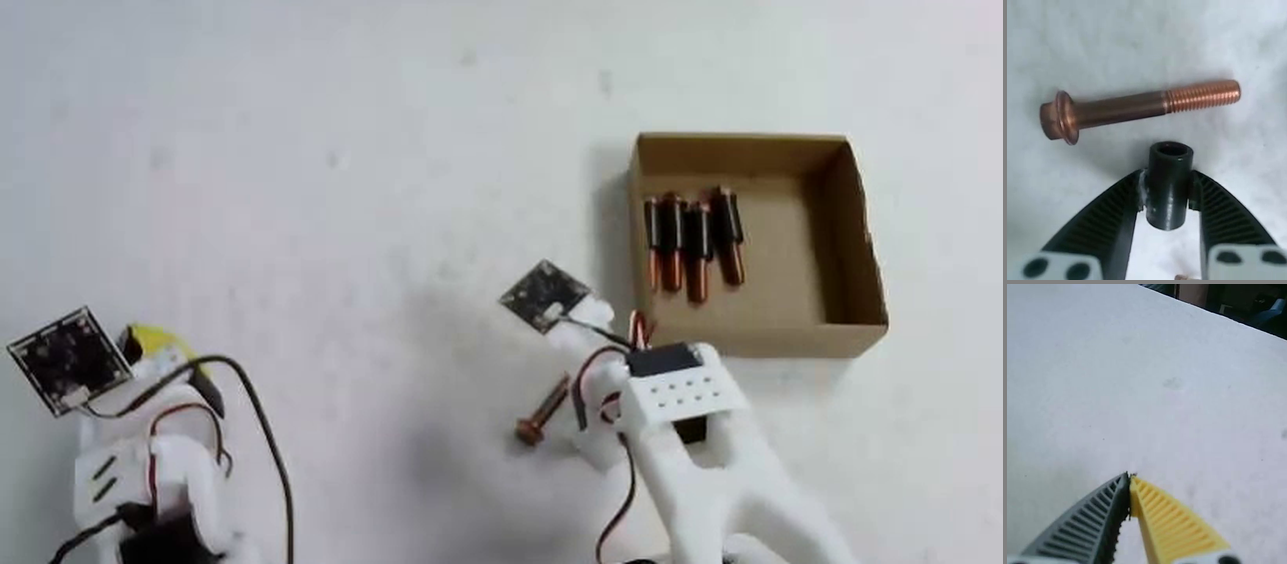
### Can you tell how far the copper bolt at x=1139, y=108 is from the camera? Reply in plain English.
Its depth is about 11.4 cm.

### Are the camera and the spot at x=1038, y=21 separated by more than 5.5 cm?
Yes.

### which is nearer, the spot at x=1098, y=256 or the black sleeve at x=1170, y=186
Reply in plain English.
Pretty sure it's the spot at x=1098, y=256.

### The spot at x=1110, y=80: more than 5.7 cm from the lens or not?
Yes.

### Please compute the straight-line distance between the copper bolt at x=1139, y=108 and the spot at x=1110, y=80. Reply in plain English.
Around 1.9 cm, point to point.

### In this image, which is closer: the spot at x=1213, y=104 or the spot at x=1257, y=267? Reply in plain English.
The spot at x=1257, y=267 is in front.

### What's the camera depth reading for the spot at x=1066, y=55? Reply in plain English.
The camera is 11.6 cm from the spot at x=1066, y=55.

